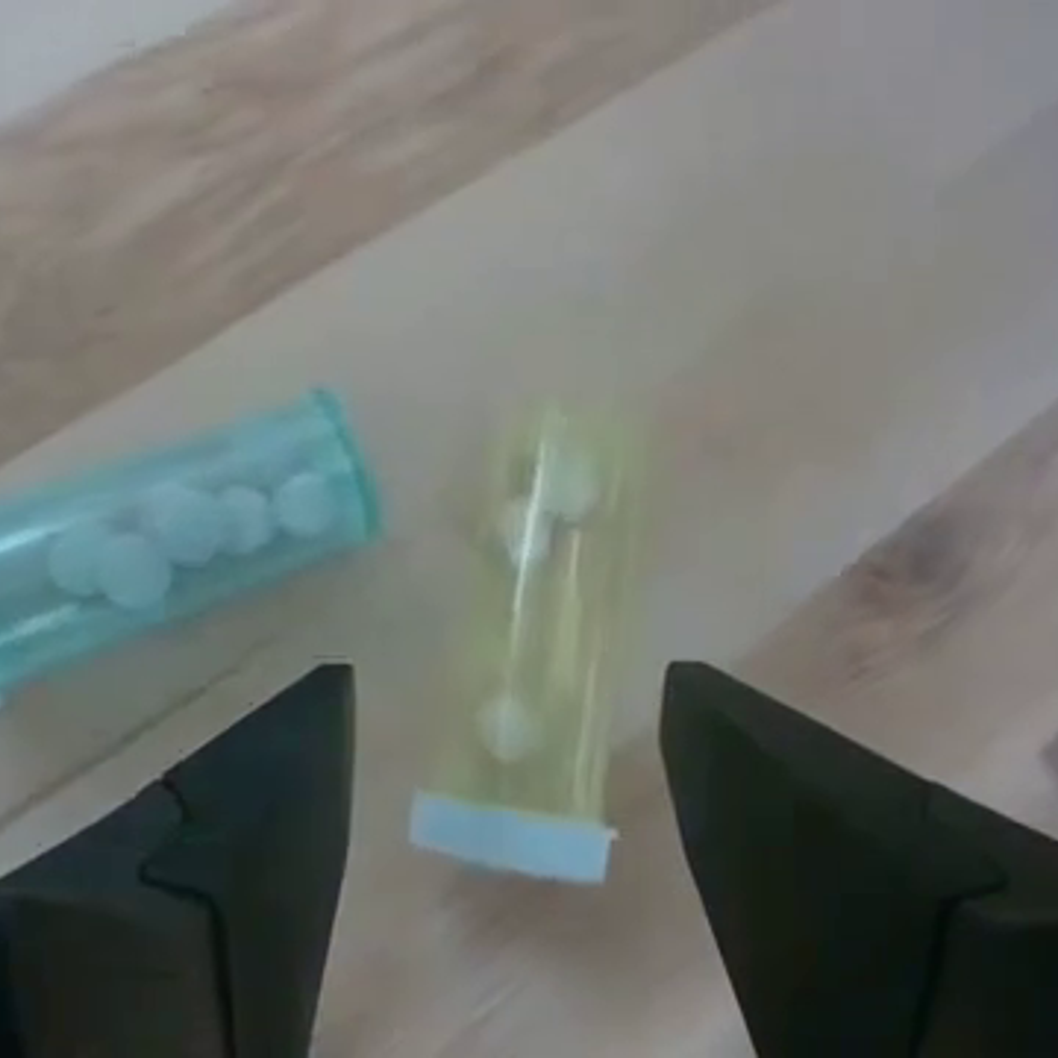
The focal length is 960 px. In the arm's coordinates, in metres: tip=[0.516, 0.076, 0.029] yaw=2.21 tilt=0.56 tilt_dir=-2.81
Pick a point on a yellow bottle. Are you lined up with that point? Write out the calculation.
Yellow bottle: at (542, 639)
Spot straight below the gripper: (446, 696)
Error right in the picture ≈ 0.015 m
Error up in the picture ≈ 0.009 m
Picture right, in the arm's axes = (cos(yaw), sin(yaw)) = (cos(2.21), sin(2.21)) = (-0.597, 0.803)
Picture up, in the arm's axes = (-sin(yaw), cos(yaw)) = (-0.803, -0.597)
Move = error right × picture right + error up × picture up = 0.015 × (-0.597, 0.803) + 0.009 × (-0.803, -0.597) = (-0.016, 0.007) m
New position = tip + move = (0.516, 0.076) + (-0.016, 0.007) = (0.500, 0.083) m
Distance to move = √((-0.016)² + 0.007²) = 0.017 m
Lined up (within 0.02 m)? 0.017 < 0.02, so yes
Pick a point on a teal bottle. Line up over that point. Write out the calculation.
Teal bottle: at (116, 553)
Spot straight below the gripper: (446, 696)
Error right in the picture ≈ -0.047 m
Error up in the picture ≈ 0.017 m
Picture right, in the arm's axes = (cos(yaw), sin(yaw)) = (cos(2.21), sin(2.21)) = (-0.597, 0.803)
Picture up, in the arm's axes = (-sin(yaw), cos(yaw)) = (-0.803, -0.597)
Move = error right × picture right + error up × picture up = -0.047 × (-0.597, 0.803) + 0.017 × (-0.803, -0.597) = (0.014, -0.048) m
New position = tip + move = (0.516, 0.076) + (0.014, -0.048) = (0.530, 0.028) m
Distance to move = √(0.014² + (-0.048)²) = 0.050 m
Already lined up (within 0.02 m)? 0.050 ≥ 0.02, so no
